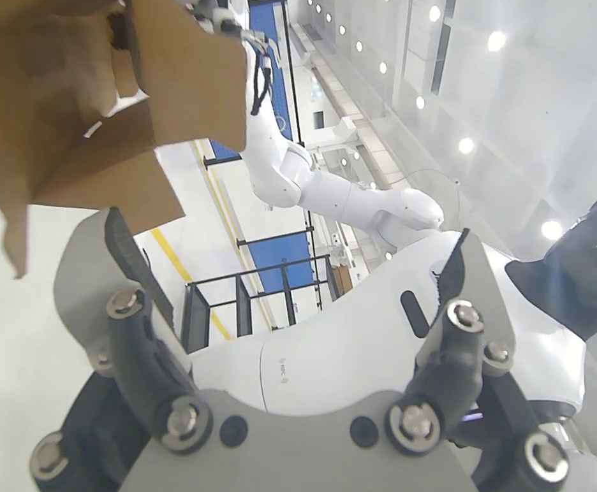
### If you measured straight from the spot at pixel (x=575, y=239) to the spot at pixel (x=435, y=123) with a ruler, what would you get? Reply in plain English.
Roughly 5.12 meters.

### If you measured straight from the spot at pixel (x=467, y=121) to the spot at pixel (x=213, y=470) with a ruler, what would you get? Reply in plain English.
Roughly 5.19 meters.

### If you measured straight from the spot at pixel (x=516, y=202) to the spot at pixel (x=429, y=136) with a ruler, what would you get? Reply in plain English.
Roughly 1.82 meters.

